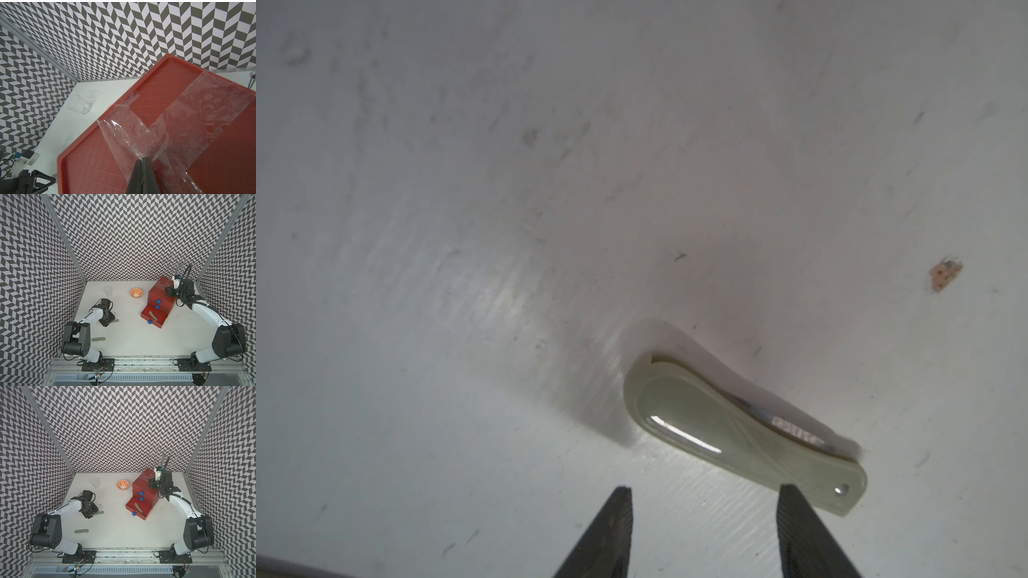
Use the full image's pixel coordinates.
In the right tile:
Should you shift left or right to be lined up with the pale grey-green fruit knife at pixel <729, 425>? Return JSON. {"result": "right"}
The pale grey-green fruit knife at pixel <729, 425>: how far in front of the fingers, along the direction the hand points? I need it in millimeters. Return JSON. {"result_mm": 13}
